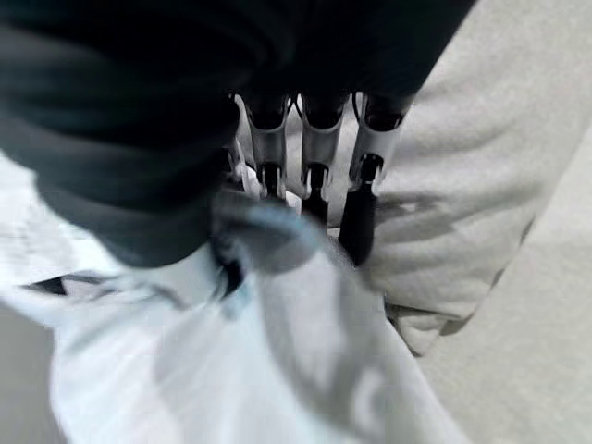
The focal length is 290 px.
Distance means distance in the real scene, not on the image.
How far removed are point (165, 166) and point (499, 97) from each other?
0.736 ft

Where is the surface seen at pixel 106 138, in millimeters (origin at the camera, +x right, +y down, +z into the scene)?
(-32, -18, 54)

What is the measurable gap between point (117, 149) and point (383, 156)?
0.108 meters

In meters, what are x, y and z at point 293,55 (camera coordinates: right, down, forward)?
(0.003, -0.040, 0.065)

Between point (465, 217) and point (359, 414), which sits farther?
point (465, 217)

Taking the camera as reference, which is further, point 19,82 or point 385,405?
point 385,405

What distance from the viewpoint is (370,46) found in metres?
0.068

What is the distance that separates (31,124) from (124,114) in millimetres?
16

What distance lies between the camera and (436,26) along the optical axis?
7.0cm

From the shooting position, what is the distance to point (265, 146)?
0.446 feet

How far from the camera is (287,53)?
0.200 feet

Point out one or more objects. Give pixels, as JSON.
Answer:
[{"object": "bunched cloth", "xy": [231, 370]}, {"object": "sofa cushion", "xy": [463, 166]}]

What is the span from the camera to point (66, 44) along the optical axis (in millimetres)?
42

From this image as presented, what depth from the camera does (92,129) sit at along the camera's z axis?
2.06 inches

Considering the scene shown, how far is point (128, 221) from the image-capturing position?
0.072 metres

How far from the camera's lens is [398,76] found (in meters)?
0.078

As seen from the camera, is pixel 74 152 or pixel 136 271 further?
pixel 136 271

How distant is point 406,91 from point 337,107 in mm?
53
